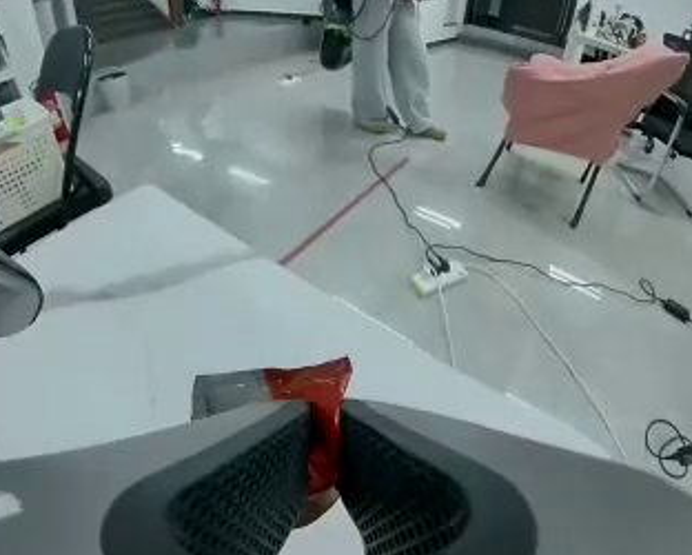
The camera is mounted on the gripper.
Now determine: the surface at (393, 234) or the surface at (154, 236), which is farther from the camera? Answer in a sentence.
When the surface at (393, 234) and the surface at (154, 236) are compared by camera distance, the farther is the surface at (393, 234).

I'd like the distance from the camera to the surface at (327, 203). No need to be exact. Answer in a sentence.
The distance from the camera to the surface at (327, 203) is 139 centimetres.

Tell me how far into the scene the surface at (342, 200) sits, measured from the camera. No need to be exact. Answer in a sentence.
Judging by eye, the surface at (342, 200) is 140 centimetres from the camera.

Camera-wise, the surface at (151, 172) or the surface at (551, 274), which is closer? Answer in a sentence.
Between the surface at (151, 172) and the surface at (551, 274), the one more in the foreground is the surface at (551, 274).

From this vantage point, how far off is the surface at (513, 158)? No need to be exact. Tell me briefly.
The depth at the surface at (513, 158) is 179 centimetres.

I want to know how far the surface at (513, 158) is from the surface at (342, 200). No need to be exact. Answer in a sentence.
distance from the surface at (513, 158) to the surface at (342, 200) is roughly 114 centimetres

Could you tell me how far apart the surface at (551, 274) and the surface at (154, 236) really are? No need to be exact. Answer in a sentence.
Between the surface at (551, 274) and the surface at (154, 236), the distance is 129 centimetres.

